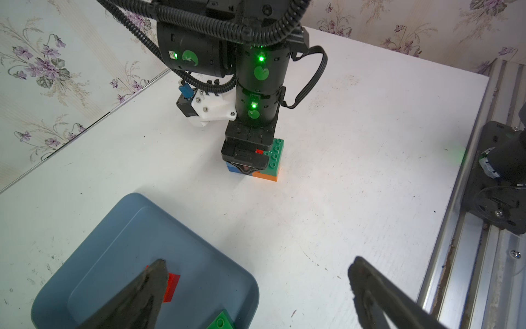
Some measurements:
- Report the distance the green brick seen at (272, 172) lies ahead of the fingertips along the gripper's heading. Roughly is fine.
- about 21 centimeters
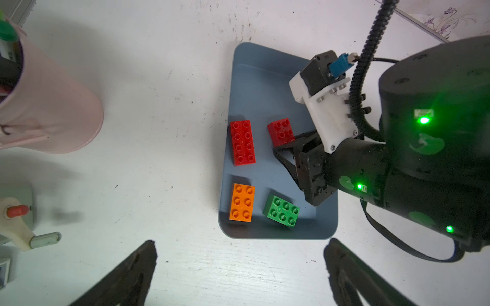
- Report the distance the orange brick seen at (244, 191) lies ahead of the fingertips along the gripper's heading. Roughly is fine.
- about 14 centimeters
